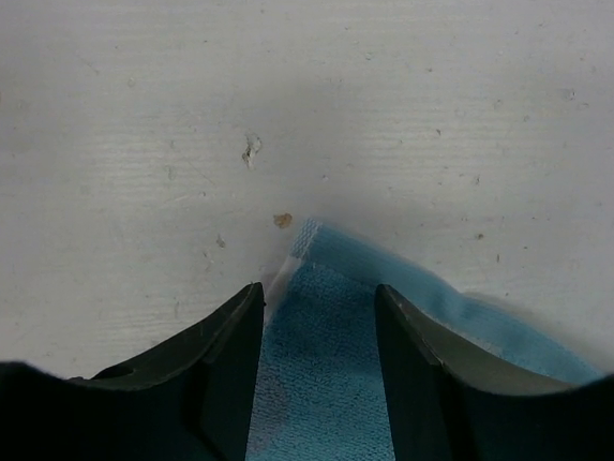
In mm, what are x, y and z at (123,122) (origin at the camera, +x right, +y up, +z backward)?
(-63, 37, -148)

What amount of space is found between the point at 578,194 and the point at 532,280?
3.5 cm

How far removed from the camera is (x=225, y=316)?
0.357 feet

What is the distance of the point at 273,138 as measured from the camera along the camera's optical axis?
148 millimetres

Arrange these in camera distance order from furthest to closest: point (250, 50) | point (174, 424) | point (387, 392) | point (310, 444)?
point (310, 444) > point (250, 50) > point (387, 392) > point (174, 424)

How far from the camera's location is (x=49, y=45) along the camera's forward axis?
144mm

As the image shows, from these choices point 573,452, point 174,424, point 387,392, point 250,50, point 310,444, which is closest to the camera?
point 573,452

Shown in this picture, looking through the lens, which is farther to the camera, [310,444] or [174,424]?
[310,444]

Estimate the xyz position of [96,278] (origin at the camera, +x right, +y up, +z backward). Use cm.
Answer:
(-7.8, -1.8, -15.8)

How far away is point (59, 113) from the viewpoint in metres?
0.148

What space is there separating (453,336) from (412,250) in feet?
0.197

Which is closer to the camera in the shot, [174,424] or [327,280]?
[174,424]

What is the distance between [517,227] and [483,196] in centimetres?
1.7

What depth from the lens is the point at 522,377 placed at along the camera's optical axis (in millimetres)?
70

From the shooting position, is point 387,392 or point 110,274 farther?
point 110,274

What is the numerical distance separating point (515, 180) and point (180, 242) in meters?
0.123

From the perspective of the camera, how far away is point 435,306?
0.509 feet

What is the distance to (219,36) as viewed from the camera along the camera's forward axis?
14.2 centimetres

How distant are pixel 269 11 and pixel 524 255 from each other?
124 mm

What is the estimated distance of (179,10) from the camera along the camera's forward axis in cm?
14.1

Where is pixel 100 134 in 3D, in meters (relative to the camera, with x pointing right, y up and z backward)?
(-0.072, 0.033, -0.149)

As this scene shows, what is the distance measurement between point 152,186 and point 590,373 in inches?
7.06

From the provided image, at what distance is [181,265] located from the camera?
0.157 meters
